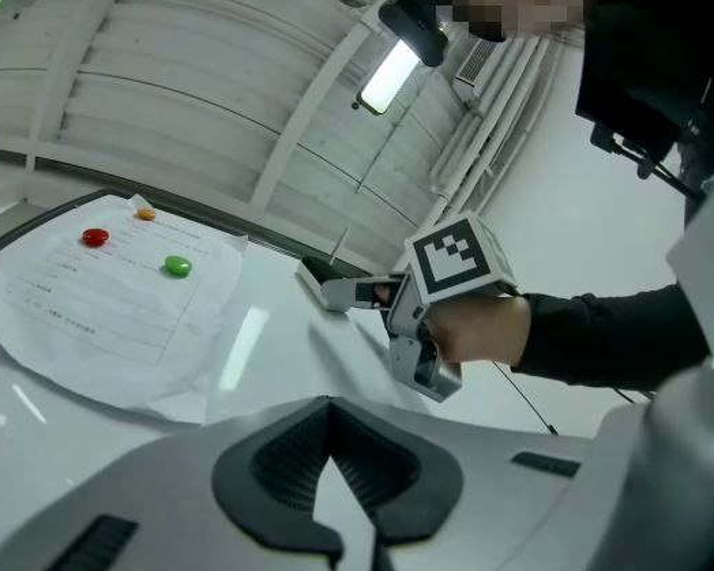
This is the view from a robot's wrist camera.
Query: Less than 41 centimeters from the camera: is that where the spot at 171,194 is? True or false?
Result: False
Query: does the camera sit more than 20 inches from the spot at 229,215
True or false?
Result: True
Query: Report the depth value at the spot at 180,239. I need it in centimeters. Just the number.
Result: 22.2
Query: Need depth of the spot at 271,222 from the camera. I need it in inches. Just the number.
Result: 50.9
